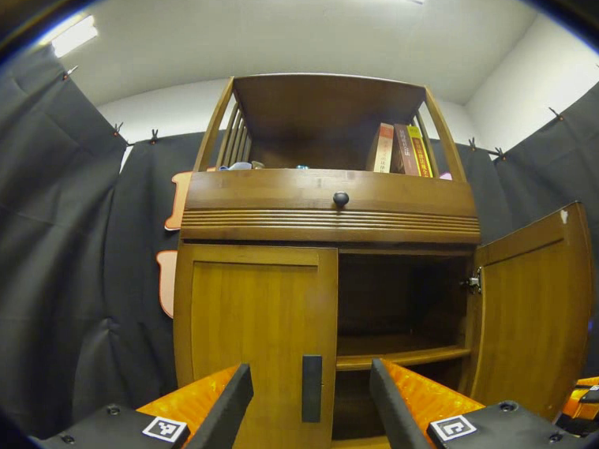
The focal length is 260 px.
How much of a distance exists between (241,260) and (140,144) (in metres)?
1.199

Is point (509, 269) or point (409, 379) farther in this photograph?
point (509, 269)

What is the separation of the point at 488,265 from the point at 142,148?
1.494m

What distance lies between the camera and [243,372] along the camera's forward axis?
0.126 metres

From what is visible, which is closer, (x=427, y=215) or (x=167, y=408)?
(x=167, y=408)

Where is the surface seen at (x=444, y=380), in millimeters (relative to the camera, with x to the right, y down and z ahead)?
(329, 391, 394)

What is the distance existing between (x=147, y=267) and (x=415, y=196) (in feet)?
3.385

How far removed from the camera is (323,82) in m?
0.649

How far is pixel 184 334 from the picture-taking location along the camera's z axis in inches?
14.43

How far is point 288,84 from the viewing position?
2.178 ft

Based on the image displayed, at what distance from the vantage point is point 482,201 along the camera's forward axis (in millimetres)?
1011

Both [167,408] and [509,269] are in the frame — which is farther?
[509,269]

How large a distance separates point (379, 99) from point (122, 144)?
1241 millimetres

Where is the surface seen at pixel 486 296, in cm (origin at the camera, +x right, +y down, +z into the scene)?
(33.4, 13.6, 34.3)

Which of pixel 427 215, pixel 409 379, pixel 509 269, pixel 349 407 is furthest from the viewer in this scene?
pixel 349 407

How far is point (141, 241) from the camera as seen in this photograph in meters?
0.958

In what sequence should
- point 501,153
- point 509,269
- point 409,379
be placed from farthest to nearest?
point 501,153 → point 509,269 → point 409,379

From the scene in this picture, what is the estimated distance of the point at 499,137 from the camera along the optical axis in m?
1.409

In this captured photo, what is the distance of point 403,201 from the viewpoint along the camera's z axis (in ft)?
1.424

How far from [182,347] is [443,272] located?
0.586m

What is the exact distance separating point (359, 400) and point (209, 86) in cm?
268.4

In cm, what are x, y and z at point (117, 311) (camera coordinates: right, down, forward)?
(-78.5, 38.8, 80.9)

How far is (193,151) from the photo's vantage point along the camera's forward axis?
3.580ft
